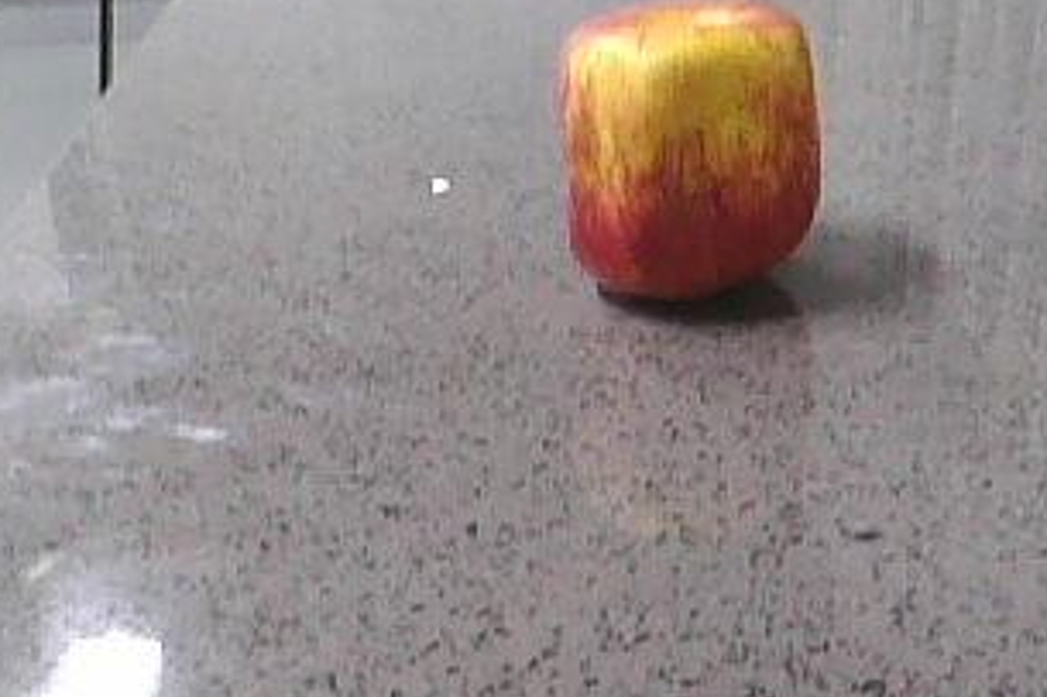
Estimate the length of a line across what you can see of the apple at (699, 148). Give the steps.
True size ≈ 6.0 cm
Opposite edges: (566, 160), (819, 138)
Size in the image = √((819 - 566)² + (160 - 138)²) = 254 px
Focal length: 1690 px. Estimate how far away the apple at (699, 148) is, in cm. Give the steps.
Distance = focal length × true size / size in the image = 1690 × 6.0 / 254 = 39.9 cm
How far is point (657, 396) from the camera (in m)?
0.378
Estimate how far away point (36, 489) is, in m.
0.359
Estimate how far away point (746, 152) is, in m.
0.393
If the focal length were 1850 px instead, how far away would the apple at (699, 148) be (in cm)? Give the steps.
Distance = focal length × true size / size in the image = 1850 × 6.0 / 254 = 43.7 cm
